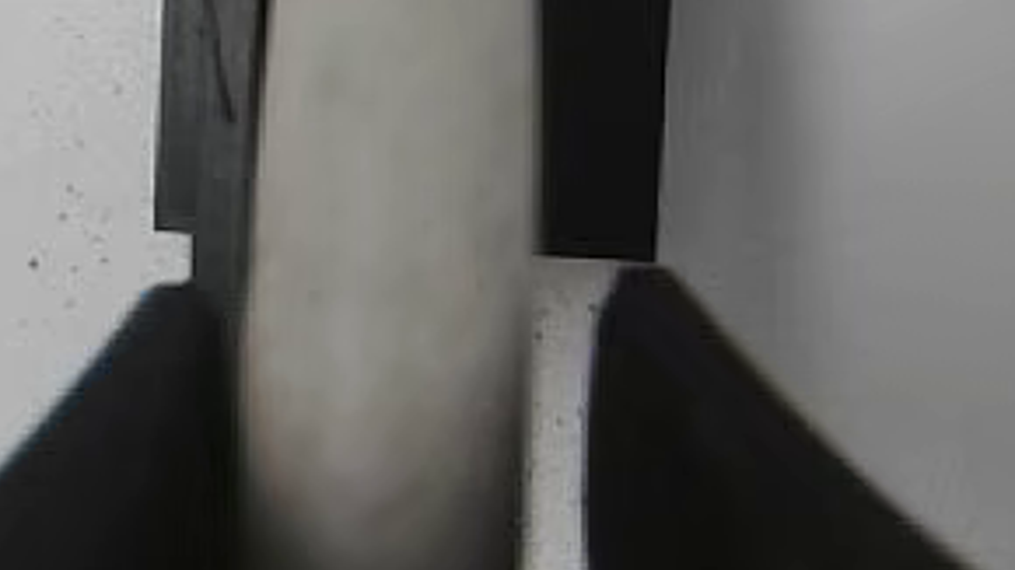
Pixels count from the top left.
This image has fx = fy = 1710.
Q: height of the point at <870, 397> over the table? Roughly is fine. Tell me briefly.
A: The point at <870, 397> is 0.00m above the table.
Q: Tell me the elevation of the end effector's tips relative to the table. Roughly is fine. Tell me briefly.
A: To bring its tips level with the table, the hand must descend 0.15m.
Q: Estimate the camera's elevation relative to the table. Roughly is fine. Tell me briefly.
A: The lens's height over the table is 0.27m.
